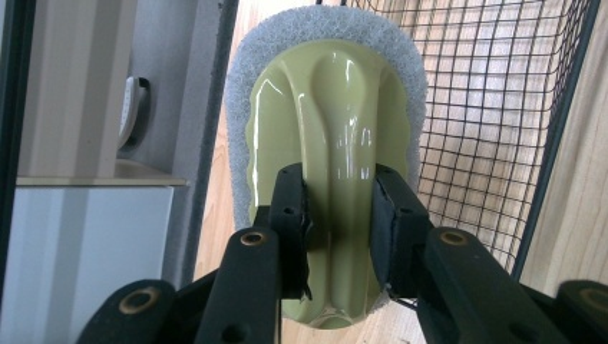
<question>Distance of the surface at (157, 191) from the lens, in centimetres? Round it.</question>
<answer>about 134 centimetres</answer>
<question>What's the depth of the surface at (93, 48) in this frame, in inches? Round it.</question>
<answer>about 43 inches</answer>
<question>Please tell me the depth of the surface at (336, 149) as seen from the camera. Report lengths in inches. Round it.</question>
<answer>about 4 inches</answer>
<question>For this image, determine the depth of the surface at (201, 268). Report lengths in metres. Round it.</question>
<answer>about 0.43 metres</answer>
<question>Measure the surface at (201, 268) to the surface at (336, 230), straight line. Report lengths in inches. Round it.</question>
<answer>about 15 inches</answer>
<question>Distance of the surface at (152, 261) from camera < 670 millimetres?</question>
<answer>no</answer>
